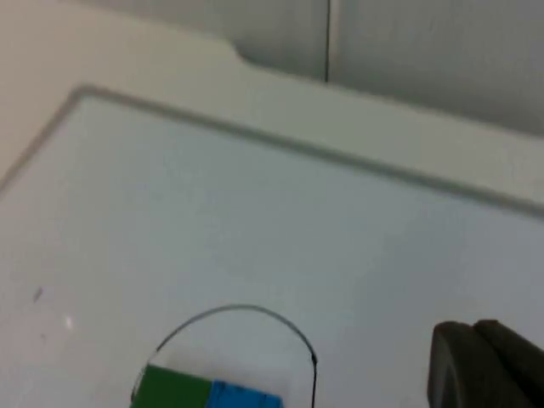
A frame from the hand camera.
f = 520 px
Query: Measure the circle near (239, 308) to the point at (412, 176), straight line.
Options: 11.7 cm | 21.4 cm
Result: 21.4 cm
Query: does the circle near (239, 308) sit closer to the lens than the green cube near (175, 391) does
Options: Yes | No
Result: No
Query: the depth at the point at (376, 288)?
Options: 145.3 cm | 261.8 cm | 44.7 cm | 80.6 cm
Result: 44.7 cm
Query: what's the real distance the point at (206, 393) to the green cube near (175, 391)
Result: 2.2 cm.
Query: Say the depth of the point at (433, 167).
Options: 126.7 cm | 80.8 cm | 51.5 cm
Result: 51.5 cm
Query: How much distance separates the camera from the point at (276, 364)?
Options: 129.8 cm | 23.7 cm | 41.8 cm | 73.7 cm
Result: 41.8 cm
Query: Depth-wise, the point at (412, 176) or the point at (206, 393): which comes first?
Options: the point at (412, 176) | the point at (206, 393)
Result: the point at (206, 393)
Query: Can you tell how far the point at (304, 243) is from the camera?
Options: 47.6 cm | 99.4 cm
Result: 47.6 cm
